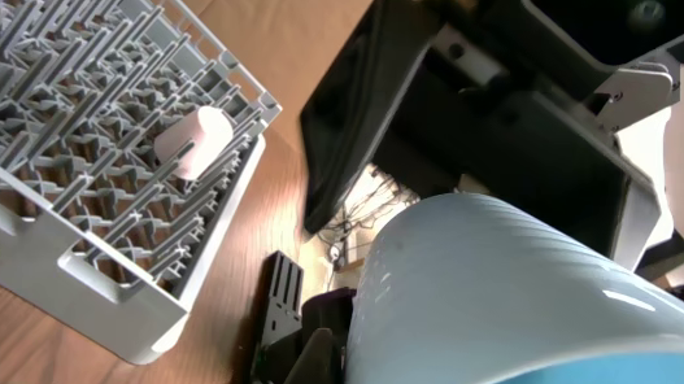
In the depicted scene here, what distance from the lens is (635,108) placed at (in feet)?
0.692

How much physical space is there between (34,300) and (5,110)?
206 mm

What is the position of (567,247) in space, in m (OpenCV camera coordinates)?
(0.042, 0.010, 0.078)

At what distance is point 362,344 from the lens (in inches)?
2.83

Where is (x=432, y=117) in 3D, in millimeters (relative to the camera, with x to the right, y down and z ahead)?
(36, -29, 167)

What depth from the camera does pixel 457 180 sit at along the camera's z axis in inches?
6.92

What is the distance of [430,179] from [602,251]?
6.7cm

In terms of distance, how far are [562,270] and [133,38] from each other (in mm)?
721

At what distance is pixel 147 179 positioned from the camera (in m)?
0.533

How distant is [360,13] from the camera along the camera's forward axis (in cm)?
80.1

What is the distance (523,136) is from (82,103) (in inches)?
17.98

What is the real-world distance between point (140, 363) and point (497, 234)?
1.417ft

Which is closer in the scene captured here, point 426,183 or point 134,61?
point 426,183

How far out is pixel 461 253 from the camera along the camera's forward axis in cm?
7.9

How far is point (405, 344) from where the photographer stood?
6.3 centimetres

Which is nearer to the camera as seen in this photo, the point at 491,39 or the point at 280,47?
the point at 491,39

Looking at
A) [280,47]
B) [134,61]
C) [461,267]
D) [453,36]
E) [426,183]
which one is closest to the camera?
[461,267]

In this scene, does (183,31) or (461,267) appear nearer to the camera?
(461,267)

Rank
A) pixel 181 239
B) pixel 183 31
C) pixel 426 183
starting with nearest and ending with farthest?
pixel 426 183 < pixel 181 239 < pixel 183 31

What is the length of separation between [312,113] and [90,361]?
1.204 feet

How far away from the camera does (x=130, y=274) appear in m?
0.374

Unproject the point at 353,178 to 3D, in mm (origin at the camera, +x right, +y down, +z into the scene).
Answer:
(3, -3, 110)

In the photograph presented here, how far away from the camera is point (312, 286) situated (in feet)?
2.539
